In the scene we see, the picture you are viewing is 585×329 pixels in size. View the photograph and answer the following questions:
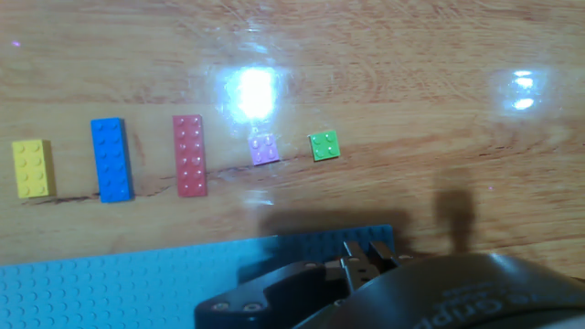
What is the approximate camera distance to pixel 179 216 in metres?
0.254

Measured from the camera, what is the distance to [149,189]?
252 mm

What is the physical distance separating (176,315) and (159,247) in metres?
0.043

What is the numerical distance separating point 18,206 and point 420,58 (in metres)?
0.261

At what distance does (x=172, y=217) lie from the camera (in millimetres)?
253

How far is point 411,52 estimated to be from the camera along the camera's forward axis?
264mm

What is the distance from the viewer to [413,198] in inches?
10.54

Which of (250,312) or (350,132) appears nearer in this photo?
(250,312)

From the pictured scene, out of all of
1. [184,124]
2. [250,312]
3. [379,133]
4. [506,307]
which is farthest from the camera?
[379,133]

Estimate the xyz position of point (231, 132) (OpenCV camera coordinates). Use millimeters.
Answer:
(-41, -21, 255)

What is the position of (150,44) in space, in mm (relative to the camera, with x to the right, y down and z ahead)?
(-89, -73, 249)

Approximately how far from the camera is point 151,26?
24.9 centimetres

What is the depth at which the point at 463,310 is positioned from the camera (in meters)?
0.077

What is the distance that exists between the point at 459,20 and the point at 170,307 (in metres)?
0.255

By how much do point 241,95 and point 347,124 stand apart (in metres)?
0.069

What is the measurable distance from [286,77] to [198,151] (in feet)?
0.232

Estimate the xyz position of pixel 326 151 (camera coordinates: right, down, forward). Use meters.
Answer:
(0.017, -0.009, 0.252)

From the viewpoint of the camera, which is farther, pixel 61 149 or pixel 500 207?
pixel 500 207

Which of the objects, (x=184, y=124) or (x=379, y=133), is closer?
(x=184, y=124)

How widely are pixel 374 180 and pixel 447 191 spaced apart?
0.161ft

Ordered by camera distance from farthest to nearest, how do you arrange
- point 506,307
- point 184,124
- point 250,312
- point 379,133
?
point 379,133 > point 184,124 > point 250,312 > point 506,307

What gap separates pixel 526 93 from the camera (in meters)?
0.273

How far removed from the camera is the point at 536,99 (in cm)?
27.4
